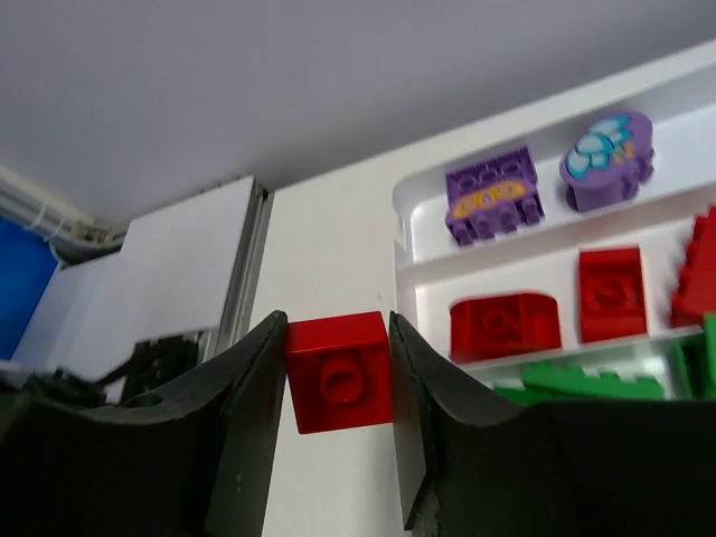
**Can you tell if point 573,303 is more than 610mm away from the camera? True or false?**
False

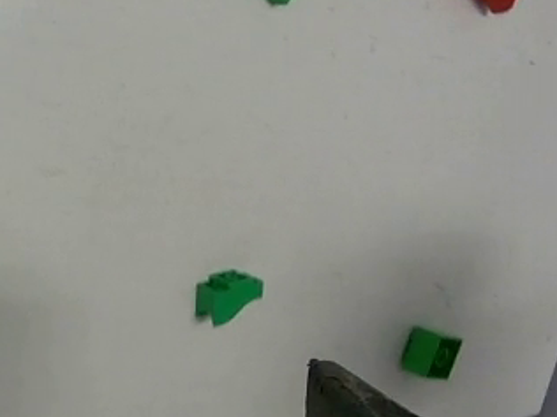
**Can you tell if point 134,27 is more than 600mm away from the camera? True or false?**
False

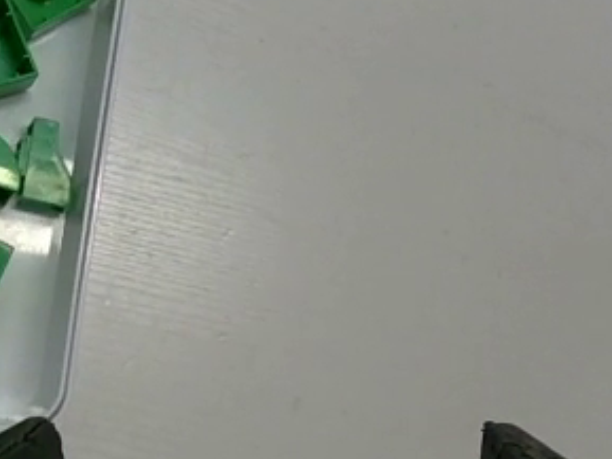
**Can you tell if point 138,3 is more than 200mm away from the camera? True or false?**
True

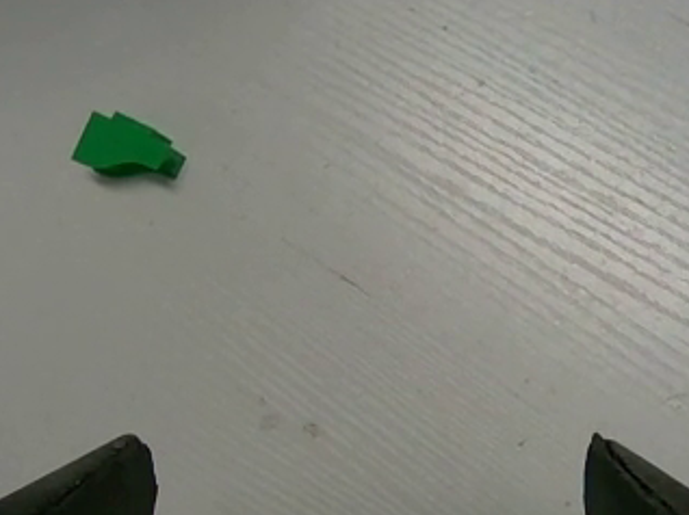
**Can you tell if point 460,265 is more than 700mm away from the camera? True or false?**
False

